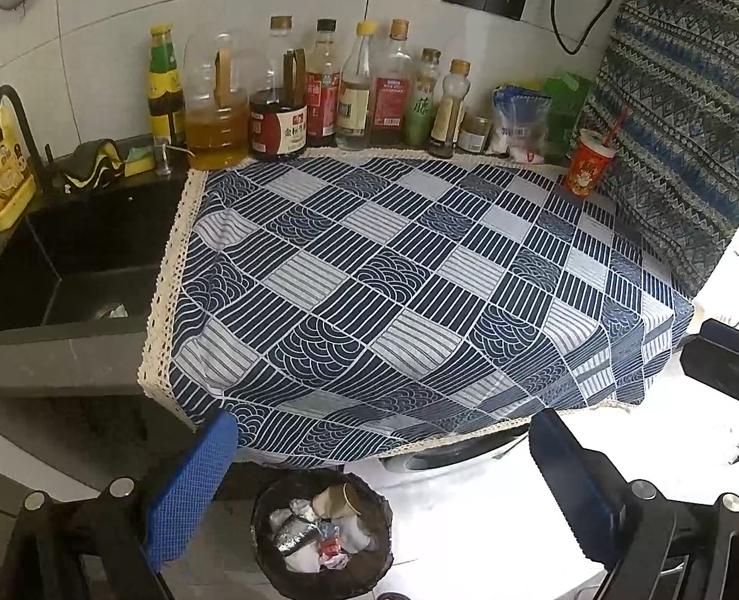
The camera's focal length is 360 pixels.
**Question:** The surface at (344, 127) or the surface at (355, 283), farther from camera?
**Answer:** surface at (344, 127)

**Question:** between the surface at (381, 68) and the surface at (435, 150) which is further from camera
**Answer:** surface at (435, 150)

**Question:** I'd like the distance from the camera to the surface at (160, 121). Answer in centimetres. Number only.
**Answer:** 51.5

